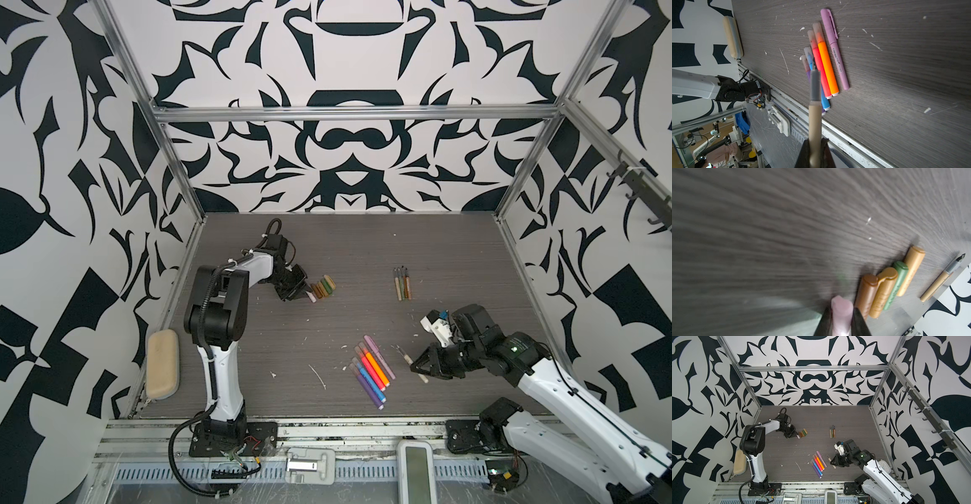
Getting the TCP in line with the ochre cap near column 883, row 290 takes 37 mm right and 5 mm up.
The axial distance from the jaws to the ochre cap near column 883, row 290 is 19 mm.
